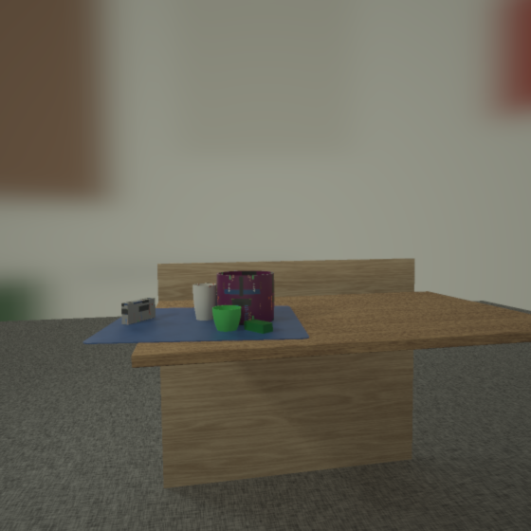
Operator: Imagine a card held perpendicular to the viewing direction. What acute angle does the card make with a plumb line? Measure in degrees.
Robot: 4 deg
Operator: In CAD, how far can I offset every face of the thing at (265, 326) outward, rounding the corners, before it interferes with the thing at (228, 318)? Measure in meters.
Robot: 0.011 meters
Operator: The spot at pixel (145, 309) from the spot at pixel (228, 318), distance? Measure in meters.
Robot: 0.297 meters
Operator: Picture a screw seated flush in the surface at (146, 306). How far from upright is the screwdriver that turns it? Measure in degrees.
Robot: 90 deg
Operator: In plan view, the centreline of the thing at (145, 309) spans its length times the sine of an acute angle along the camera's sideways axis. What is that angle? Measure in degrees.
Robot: 24 deg
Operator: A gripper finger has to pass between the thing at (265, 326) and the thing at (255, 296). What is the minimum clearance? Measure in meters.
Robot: 0.030 meters
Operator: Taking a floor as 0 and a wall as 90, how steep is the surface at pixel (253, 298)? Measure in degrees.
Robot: 89 deg
